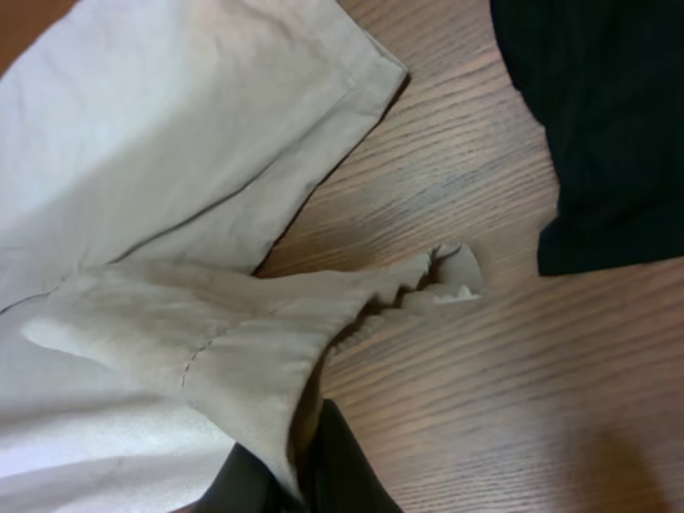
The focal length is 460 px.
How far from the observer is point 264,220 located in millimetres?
379

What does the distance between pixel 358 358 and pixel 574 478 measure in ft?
0.546

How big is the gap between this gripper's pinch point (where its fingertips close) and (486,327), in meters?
0.267

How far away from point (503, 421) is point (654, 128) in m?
0.209

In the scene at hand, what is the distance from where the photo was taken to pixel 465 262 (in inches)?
13.21

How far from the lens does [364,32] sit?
1.124ft

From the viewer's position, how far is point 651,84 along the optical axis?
0.912 feet

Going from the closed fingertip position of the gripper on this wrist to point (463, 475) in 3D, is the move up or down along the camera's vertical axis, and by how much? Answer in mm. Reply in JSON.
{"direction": "down", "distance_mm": 128}

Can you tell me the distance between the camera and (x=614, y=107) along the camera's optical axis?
0.284 meters

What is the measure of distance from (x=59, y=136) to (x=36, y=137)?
0.107ft

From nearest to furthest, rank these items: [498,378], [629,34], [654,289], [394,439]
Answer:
[629,34] < [654,289] < [498,378] < [394,439]

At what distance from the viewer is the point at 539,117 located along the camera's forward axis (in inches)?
12.17

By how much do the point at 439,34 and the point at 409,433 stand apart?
0.293 m

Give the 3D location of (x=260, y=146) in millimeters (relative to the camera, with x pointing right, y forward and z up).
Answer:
(-68, 375, 91)

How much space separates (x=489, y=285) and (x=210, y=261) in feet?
0.741

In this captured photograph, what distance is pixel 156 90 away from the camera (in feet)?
1.307

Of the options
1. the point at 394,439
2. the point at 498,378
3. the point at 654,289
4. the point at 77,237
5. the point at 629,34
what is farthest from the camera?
the point at 77,237

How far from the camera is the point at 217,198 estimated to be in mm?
390

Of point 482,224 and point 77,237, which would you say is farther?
point 77,237

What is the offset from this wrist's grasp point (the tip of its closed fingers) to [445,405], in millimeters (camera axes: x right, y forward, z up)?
(85, 257, -76)

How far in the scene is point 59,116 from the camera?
17.07 inches

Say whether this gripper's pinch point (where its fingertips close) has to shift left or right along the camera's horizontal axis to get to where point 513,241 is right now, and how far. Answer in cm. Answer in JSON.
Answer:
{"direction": "right", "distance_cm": 12.5}

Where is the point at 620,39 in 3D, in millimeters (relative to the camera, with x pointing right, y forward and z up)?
(162, 284, 127)

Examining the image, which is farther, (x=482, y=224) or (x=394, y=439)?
(x=394, y=439)

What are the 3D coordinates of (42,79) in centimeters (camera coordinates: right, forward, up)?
(-30.3, 43.6, 18.0)

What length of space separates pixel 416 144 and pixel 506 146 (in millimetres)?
60

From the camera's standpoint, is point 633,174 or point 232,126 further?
point 232,126
